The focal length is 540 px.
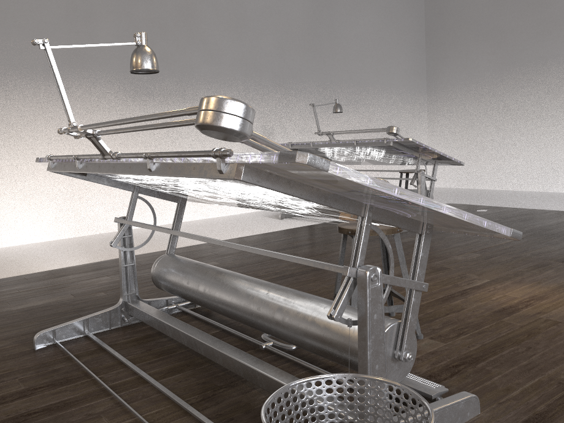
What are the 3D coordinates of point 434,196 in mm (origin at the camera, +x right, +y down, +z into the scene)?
(2307, -231, 8275)

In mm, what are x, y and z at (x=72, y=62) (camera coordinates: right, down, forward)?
(-2276, -1615, 5784)

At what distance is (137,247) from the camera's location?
2.84 m

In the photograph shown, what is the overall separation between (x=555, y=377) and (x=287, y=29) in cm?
641

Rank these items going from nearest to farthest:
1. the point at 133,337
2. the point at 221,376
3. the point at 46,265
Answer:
the point at 221,376
the point at 133,337
the point at 46,265

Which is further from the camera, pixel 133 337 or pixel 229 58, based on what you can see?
pixel 229 58

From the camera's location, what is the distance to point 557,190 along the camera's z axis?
8052 mm

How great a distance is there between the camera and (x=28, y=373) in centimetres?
234

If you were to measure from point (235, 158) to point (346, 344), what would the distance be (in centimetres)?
79

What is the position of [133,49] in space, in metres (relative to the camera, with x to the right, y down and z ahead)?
(-1.73, -1.88, 6.19)

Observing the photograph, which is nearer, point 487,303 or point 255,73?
point 487,303

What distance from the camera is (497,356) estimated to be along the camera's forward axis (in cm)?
232

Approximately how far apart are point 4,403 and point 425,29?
358 inches

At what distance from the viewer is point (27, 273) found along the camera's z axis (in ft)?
14.1

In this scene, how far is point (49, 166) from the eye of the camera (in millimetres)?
2458

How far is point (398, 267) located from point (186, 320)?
1673 mm

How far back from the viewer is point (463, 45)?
8.92 metres

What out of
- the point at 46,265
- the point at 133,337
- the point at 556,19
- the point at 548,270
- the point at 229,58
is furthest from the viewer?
the point at 556,19

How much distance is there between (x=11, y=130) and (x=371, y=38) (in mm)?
5621

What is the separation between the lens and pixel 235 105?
106 cm

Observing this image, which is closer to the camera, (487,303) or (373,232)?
(373,232)

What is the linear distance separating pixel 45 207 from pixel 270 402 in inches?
204

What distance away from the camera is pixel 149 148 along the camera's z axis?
252 inches
